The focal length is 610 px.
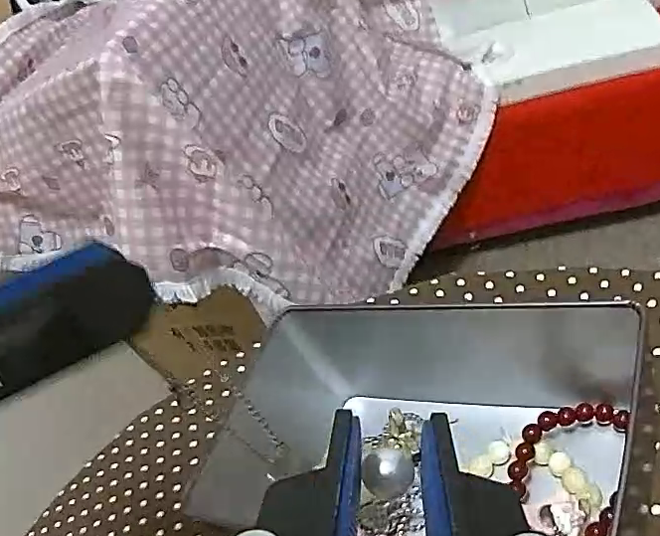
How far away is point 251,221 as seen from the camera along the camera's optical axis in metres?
0.809

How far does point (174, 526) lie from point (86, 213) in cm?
73.4

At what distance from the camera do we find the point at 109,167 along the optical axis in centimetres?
73.9

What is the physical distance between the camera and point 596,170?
1110 millimetres

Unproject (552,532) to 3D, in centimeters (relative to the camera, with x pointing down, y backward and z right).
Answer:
(9.2, -18.9, 7.6)

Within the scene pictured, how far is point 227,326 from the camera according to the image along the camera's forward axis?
1.044 metres

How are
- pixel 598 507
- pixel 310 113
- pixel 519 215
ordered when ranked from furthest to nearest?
pixel 519 215 → pixel 310 113 → pixel 598 507

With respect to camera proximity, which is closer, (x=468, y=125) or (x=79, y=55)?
(x=79, y=55)

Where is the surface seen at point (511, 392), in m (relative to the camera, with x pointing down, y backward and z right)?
(0.049, -0.231, 0.071)

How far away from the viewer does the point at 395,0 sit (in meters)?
1.083

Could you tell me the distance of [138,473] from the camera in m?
0.320

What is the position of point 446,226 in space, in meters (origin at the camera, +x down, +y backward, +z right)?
(-0.088, -1.269, 0.243)

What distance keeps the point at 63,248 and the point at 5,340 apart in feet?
3.100

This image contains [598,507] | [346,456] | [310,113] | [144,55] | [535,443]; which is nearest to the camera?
[346,456]

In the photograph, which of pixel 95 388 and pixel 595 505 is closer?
pixel 595 505

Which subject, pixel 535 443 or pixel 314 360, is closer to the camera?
pixel 535 443

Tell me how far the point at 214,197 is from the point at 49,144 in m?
0.280

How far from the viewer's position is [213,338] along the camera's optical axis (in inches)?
42.77

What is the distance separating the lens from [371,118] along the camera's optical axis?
43.22 inches

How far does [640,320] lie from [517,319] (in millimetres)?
42

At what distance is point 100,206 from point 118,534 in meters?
0.691

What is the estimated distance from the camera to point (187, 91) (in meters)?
0.771

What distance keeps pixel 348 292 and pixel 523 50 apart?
0.625m
